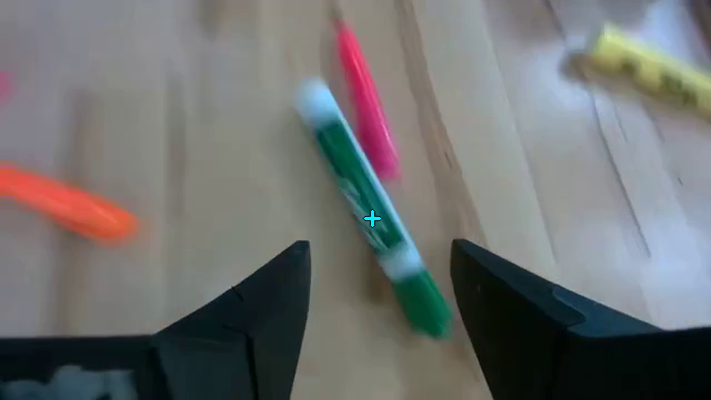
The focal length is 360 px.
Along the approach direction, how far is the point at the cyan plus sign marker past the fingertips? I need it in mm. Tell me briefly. That'd be 45 mm.
